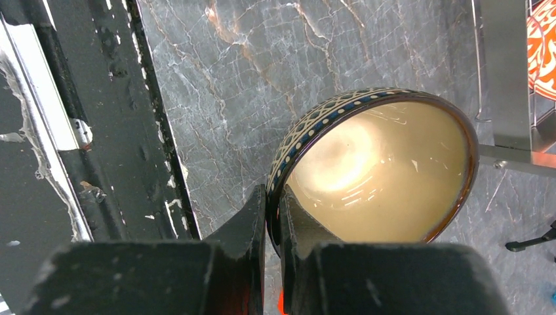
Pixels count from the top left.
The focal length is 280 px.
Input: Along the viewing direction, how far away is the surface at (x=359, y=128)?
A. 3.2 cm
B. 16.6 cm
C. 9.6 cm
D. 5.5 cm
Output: B
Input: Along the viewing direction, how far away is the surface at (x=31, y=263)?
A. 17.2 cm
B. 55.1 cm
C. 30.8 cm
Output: A
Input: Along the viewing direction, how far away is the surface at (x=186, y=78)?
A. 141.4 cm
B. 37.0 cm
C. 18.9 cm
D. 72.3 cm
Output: C
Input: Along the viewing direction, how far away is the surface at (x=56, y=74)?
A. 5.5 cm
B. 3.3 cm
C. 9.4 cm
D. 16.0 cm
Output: D
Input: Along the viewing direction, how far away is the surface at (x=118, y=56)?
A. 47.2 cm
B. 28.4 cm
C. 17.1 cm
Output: C
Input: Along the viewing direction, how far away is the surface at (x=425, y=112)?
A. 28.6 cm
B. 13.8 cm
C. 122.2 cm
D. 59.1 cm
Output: B
